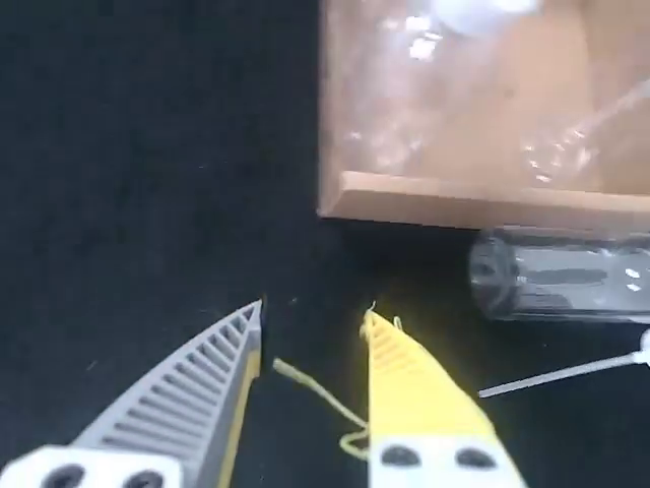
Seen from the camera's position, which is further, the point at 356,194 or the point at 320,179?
the point at 320,179

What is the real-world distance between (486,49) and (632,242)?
0.122 metres

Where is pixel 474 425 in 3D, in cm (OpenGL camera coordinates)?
(2.9, -3.4, -8.3)

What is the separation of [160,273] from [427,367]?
14.2cm

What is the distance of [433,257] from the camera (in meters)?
0.228

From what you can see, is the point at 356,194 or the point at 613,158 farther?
the point at 613,158

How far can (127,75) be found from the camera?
0.221 m

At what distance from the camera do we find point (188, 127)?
22.1cm

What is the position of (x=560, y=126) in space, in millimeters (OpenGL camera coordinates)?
(132, 59, -248)

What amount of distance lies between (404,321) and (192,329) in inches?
3.86

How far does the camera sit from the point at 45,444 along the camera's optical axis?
189mm

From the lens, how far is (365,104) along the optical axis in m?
0.233

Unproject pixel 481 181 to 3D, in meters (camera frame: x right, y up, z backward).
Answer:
(0.086, 0.028, -0.236)

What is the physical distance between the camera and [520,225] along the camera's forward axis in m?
0.213

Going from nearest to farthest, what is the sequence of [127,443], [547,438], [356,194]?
[127,443]
[356,194]
[547,438]

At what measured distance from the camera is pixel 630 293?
216 millimetres

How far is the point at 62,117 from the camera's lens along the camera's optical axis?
213 millimetres

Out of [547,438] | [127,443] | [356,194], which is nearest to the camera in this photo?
[127,443]

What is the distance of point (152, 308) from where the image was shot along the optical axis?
20.5 centimetres

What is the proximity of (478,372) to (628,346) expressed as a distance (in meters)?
0.082

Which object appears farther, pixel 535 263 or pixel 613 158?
pixel 613 158

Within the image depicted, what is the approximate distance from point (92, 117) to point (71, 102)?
0.48 inches

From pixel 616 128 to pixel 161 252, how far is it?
0.783 ft
